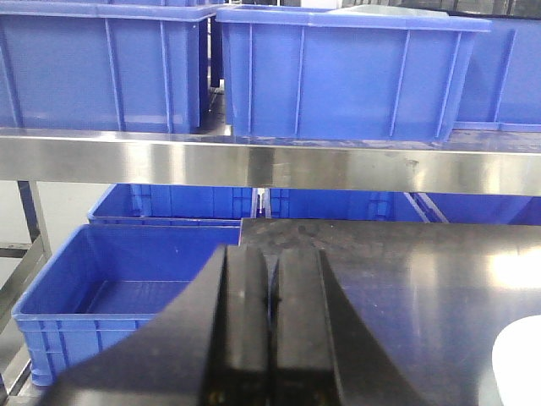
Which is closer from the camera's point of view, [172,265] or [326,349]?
[326,349]

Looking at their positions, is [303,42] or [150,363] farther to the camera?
[303,42]

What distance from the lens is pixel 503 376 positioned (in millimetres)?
312

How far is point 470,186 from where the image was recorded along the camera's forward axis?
543 mm

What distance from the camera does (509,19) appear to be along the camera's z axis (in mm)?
615

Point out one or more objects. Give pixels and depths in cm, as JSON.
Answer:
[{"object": "open blue crate", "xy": [118, 296], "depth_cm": 100.4}, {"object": "shelf", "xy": [254, 161], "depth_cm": 52.9}]

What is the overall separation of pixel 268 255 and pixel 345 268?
89 millimetres

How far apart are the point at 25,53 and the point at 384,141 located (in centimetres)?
47.2

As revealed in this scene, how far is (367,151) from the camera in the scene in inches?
20.65

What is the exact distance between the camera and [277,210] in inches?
52.06

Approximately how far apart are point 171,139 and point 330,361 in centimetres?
49.0

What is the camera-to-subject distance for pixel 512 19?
2.021ft

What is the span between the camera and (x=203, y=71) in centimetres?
60.4

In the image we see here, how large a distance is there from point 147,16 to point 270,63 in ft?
0.53

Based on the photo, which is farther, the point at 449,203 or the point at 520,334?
the point at 449,203

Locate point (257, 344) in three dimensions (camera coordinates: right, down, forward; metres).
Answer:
(0.000, 0.032, 0.083)

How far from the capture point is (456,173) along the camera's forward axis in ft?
1.76

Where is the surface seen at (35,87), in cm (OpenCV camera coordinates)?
(-28.8, -12.6, 53.9)
